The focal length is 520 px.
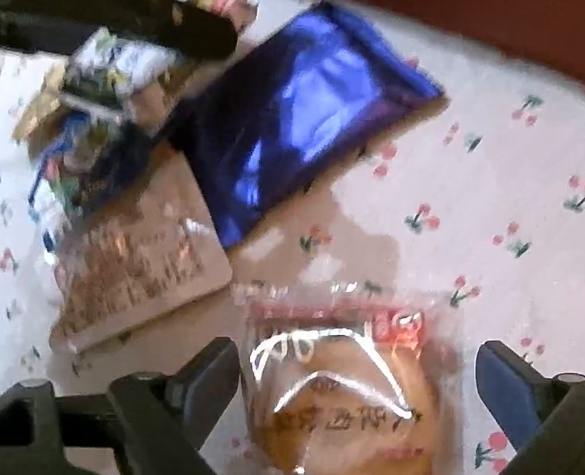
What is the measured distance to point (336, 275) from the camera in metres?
0.19

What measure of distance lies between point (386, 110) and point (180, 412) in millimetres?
141

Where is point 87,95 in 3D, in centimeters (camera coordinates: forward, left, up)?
(18.1, 7.9, 5.2)

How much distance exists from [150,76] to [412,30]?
4.60 inches

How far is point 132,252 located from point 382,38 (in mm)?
139

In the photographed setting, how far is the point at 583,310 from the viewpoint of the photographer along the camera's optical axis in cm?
15.2

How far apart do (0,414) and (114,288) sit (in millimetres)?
129

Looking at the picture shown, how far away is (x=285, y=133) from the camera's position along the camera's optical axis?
203mm

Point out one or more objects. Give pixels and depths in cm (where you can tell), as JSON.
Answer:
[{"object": "shiny purple-blue packet", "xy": [296, 136], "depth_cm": 20.1}, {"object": "small blue printed packet", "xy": [87, 164], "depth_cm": 22.7}, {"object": "flat clear-wrapped brown snack", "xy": [143, 282]}]

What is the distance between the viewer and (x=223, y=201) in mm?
206

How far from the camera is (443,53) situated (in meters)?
0.20

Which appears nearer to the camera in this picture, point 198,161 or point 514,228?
point 514,228

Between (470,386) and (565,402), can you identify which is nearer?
(565,402)

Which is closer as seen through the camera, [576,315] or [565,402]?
[565,402]

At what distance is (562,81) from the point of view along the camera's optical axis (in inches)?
7.14

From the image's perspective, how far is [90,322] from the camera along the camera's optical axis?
20.2 cm

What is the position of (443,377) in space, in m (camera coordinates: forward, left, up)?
(0.161, -0.049, -0.046)

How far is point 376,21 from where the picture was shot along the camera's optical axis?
0.728ft
